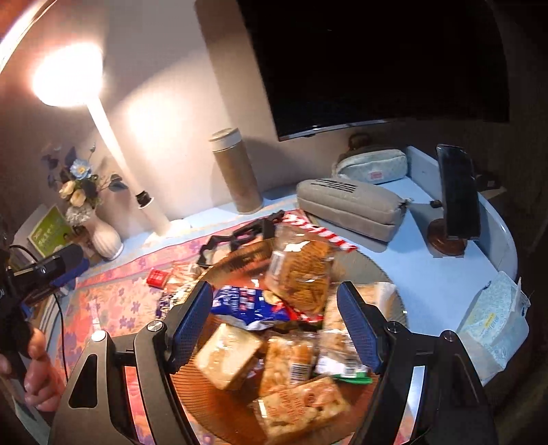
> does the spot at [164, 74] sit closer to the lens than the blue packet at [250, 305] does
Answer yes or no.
no
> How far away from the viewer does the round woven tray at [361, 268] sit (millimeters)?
230 millimeters
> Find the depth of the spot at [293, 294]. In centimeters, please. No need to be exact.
23 centimeters
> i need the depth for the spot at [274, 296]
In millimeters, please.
244 millimeters
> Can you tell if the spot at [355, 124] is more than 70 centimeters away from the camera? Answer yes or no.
no
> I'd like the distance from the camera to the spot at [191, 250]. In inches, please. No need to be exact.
17 inches
